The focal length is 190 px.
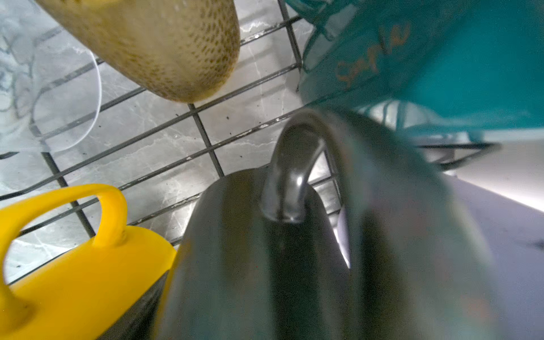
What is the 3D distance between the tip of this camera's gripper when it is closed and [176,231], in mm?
103

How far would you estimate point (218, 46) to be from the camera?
88 millimetres

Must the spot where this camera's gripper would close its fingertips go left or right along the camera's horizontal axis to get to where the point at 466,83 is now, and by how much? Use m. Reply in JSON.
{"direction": "right", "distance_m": 0.048}

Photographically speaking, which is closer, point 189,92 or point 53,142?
point 189,92

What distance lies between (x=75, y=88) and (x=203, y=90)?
4.47 inches

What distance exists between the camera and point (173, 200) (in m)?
0.162

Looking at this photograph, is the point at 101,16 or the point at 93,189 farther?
the point at 93,189

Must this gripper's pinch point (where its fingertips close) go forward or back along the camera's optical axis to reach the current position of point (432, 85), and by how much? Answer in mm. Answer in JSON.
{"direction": "back", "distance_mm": 46}

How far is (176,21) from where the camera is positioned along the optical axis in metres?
0.065

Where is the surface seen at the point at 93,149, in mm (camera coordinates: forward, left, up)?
(153, 134, 17)

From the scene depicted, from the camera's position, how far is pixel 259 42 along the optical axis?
143 mm

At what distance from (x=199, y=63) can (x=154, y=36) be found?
2.3 centimetres

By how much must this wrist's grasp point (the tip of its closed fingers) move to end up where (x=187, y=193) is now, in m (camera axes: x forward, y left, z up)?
(0.067, 0.061, 0.034)

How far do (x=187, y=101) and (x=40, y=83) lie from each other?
0.414 feet

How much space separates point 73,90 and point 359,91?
0.645 feet

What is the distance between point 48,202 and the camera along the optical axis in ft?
0.234

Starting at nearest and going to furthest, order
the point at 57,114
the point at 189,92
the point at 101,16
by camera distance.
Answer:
the point at 101,16 → the point at 189,92 → the point at 57,114

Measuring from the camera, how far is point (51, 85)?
0.471 ft

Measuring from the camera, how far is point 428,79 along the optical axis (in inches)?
1.90

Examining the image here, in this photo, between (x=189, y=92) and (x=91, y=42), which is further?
(x=189, y=92)

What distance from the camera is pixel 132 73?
0.081 metres

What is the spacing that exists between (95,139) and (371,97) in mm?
190

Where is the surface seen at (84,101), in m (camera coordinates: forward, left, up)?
(0.146, 0.136, 0.051)

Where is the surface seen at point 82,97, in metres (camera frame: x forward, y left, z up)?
(0.146, 0.137, 0.054)

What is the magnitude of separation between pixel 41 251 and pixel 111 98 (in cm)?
14.5

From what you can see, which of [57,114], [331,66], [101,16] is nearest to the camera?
[101,16]

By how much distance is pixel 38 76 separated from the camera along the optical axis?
143 millimetres
